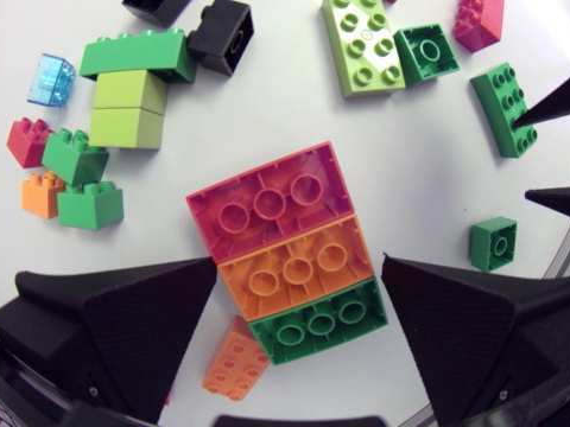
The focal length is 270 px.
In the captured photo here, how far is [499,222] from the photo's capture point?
143 millimetres

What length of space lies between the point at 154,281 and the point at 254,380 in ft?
0.415

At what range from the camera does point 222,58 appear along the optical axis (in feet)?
0.343

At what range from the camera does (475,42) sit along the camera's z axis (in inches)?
4.67

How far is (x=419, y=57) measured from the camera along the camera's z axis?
118 mm

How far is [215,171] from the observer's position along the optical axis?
0.144 metres

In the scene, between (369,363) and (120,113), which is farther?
(369,363)

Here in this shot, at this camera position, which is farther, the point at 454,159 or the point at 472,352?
the point at 454,159

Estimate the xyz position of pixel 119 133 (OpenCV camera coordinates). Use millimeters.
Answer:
(-80, -37, 108)

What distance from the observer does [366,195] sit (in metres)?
0.150

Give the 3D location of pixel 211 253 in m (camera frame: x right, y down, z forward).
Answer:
(-0.031, 0.017, 0.110)

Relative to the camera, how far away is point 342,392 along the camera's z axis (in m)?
0.184

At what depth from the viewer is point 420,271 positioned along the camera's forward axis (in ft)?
0.261

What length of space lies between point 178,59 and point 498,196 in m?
0.223

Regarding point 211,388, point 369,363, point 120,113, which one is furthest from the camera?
point 369,363

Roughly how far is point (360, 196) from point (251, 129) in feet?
0.236

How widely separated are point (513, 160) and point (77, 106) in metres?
0.319
